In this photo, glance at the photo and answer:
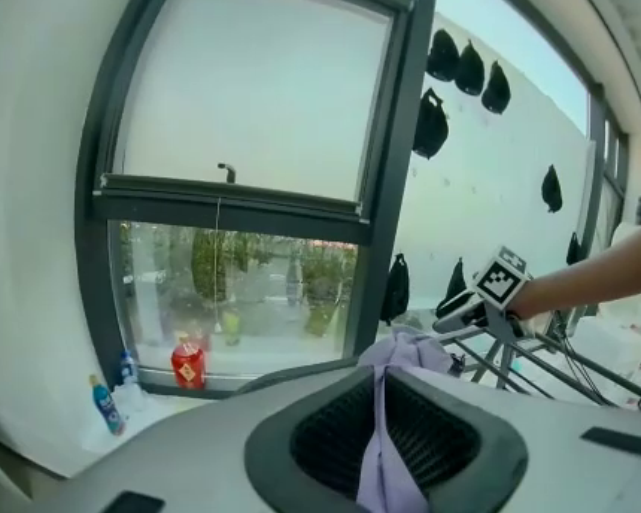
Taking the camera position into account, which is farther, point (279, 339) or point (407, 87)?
point (279, 339)

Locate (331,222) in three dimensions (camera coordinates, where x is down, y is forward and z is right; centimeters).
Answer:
(-9.9, 65.7, 3.1)

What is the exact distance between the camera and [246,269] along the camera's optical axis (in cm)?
74.1

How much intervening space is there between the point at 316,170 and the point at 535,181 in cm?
113.7

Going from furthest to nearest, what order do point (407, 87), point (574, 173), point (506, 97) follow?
point (574, 173)
point (506, 97)
point (407, 87)

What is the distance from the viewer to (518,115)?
2.301 feet

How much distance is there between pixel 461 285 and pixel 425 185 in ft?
1.51

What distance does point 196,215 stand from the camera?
2.001 feet

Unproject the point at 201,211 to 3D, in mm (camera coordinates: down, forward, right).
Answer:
(-123, 607, -329)

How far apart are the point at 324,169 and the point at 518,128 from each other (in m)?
0.98

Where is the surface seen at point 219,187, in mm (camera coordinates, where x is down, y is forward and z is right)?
(-183, 591, -274)

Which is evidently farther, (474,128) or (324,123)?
(474,128)

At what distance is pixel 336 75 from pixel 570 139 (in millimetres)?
1524

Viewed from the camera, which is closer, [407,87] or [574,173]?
[407,87]

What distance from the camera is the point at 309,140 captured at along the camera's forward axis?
624 millimetres

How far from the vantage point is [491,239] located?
0.84 m

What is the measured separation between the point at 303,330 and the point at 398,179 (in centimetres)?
61.6

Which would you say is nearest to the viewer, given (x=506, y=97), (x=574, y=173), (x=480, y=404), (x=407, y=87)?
(x=480, y=404)

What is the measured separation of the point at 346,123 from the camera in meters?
0.62

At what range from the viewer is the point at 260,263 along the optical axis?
29.10 inches

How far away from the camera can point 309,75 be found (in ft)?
1.89

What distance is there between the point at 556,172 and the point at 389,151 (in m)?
1.18

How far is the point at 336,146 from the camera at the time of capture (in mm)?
636
